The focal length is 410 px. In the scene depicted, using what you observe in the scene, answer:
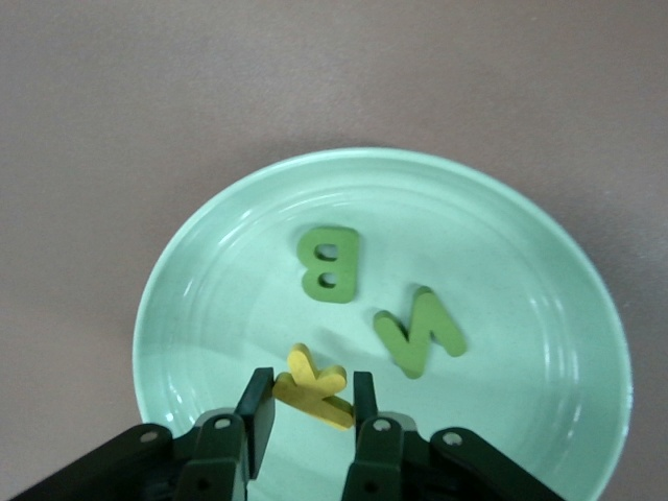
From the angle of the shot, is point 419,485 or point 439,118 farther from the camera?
point 439,118

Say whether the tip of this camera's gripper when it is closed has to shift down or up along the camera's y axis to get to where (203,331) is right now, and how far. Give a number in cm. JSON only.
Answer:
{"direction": "up", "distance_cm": 2.7}

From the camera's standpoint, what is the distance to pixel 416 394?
0.186 meters

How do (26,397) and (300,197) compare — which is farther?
(26,397)

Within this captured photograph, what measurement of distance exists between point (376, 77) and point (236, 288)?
0.352 ft

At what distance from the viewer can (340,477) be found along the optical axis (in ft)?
0.661

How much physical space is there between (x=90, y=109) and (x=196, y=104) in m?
0.050

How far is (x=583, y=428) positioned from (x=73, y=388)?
9.69 inches

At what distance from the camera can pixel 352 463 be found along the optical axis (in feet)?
0.307

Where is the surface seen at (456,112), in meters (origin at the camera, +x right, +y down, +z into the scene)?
(0.047, -0.056, 0.159)

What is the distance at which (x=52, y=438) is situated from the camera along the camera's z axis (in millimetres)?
224

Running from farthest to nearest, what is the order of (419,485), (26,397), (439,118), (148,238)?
(26,397), (148,238), (439,118), (419,485)

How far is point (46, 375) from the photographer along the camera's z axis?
0.705 ft

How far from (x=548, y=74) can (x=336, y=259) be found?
0.108 m

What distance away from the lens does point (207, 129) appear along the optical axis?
174mm

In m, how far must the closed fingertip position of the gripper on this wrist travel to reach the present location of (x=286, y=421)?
0.042

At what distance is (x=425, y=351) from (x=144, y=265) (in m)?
0.136

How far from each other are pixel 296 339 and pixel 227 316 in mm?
34

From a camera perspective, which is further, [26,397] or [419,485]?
[26,397]

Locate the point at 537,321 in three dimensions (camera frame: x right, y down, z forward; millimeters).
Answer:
(83, 28, 166)

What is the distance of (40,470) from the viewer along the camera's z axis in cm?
23.1

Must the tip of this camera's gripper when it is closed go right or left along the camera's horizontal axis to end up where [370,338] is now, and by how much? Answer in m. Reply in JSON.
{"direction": "right", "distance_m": 0.025}

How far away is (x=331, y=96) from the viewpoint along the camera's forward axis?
0.164 m

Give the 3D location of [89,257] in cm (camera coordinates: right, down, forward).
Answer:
(-12.1, 0.1, 19.5)

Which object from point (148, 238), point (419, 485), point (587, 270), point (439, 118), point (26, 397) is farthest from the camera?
point (26, 397)

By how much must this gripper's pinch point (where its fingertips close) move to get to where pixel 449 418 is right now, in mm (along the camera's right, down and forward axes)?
(62, 13, 22)

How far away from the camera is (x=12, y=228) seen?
19.7 centimetres
